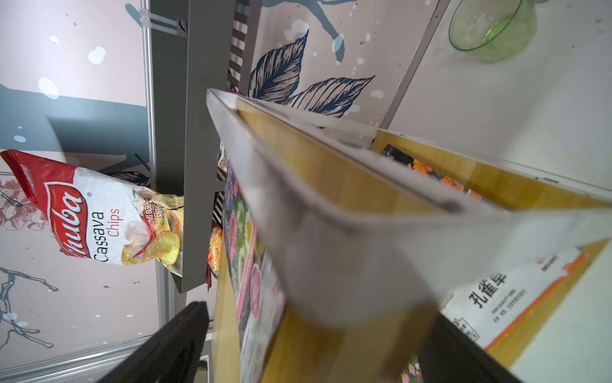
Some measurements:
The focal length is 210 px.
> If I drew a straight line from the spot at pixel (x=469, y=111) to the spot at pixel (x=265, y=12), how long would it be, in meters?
~0.353 m.
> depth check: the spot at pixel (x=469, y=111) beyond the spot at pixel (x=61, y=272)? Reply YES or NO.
NO.
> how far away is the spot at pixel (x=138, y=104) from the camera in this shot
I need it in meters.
~0.344 m.
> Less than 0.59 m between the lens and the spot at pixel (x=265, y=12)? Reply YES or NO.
YES.
